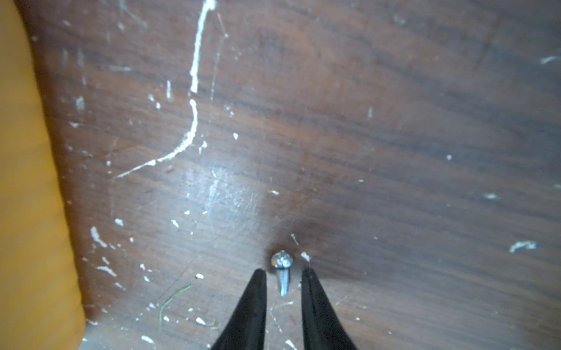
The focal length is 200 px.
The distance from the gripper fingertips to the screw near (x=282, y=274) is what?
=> 0.004 meters
